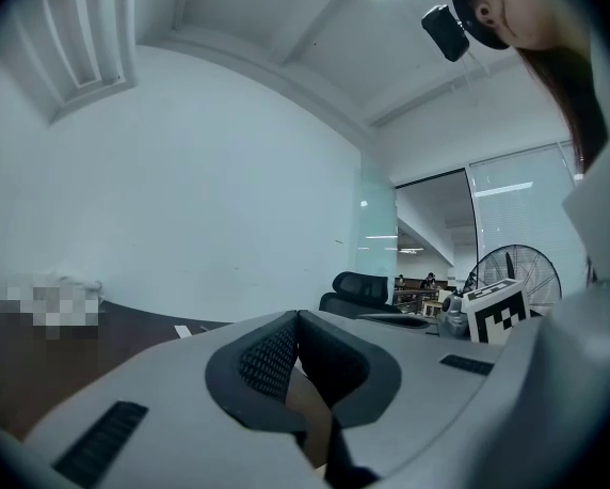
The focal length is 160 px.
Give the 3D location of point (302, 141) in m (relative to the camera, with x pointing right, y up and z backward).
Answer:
(-0.017, 0.928, -1.291)

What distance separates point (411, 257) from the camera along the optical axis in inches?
190.22

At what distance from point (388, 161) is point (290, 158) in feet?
7.044

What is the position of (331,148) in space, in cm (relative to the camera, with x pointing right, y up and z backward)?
(28.0, 99.1, -150.9)

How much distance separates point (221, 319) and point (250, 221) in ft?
2.106

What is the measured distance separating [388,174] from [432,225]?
8.631 ft

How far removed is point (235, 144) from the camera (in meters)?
0.946

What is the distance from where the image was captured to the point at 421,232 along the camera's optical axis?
3.422m

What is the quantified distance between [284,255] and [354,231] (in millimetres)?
842

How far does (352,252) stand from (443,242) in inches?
194.94

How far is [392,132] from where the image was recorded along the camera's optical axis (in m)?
2.424

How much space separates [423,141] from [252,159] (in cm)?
276.7

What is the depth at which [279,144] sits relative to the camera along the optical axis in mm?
1156

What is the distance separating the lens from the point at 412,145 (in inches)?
85.83

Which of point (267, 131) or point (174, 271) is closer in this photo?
point (174, 271)

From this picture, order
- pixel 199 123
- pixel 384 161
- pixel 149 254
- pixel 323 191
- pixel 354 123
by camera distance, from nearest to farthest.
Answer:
pixel 149 254 < pixel 199 123 < pixel 323 191 < pixel 354 123 < pixel 384 161

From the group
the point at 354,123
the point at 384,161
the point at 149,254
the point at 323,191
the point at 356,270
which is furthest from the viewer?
the point at 384,161

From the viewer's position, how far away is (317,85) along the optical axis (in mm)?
1700

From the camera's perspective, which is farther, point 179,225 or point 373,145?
point 373,145

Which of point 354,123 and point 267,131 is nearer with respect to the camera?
point 267,131

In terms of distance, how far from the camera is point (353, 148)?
1749 millimetres

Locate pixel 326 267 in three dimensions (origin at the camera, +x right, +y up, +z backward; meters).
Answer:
(0.187, -0.197, -1.370)

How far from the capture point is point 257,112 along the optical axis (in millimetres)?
1044
